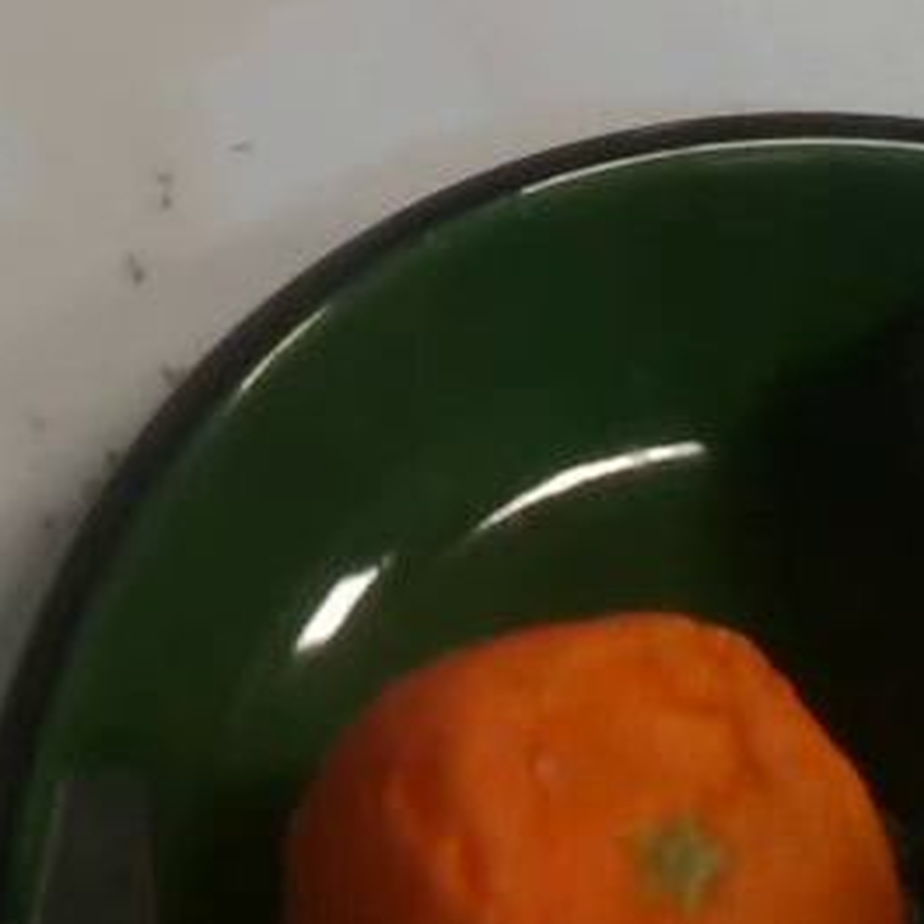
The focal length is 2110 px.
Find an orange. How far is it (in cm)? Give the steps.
Position in the image: (589, 880)
Opposite edges: (286, 923), (890, 851)
Size in pixels = √((890 − 286)² + (923 − 851)²) = 608 px
True size ≈ 6.0 cm
Distance = focal length × true size / size in pixels = 2110 × 6.0 / 608 = 20.8 cm
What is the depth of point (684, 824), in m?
0.203
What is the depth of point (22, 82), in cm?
29.1
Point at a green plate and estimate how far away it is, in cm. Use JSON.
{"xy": [498, 425], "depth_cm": 26.9}
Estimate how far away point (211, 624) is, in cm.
24.6
